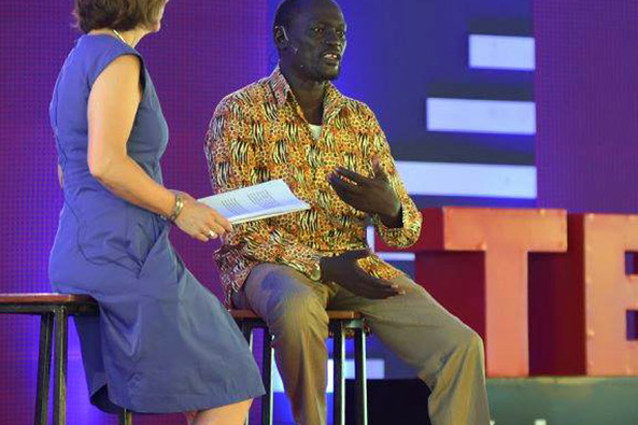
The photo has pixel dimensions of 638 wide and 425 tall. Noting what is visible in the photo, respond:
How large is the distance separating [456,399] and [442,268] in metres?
3.80

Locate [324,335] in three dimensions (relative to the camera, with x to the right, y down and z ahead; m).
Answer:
(0.01, 0.26, 7.16)

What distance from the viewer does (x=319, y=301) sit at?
718cm

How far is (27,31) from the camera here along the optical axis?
12.2m

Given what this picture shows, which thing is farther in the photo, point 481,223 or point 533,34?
point 533,34

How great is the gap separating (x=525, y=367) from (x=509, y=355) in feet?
0.30

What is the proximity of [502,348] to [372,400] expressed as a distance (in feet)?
1.55

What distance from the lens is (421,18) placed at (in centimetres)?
1295

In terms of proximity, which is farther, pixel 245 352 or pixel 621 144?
pixel 621 144

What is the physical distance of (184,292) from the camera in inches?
255

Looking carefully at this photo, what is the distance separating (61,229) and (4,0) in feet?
18.4

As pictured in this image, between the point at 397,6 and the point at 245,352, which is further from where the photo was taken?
the point at 397,6

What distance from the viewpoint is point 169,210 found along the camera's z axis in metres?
6.34

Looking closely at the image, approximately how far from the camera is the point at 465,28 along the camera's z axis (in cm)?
1304

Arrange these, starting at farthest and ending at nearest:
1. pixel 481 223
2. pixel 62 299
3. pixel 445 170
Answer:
pixel 445 170 → pixel 481 223 → pixel 62 299

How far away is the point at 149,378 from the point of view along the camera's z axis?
20.9 feet

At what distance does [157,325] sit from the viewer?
6367mm

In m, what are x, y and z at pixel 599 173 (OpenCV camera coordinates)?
(1.10, -0.15, 13.26)

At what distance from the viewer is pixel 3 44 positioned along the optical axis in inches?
478

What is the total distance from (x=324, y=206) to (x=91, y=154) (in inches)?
53.7

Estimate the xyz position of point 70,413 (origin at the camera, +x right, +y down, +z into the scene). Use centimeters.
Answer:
(-89, 72, 1212)

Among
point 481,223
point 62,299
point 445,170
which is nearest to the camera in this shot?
point 62,299

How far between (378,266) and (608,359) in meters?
3.57
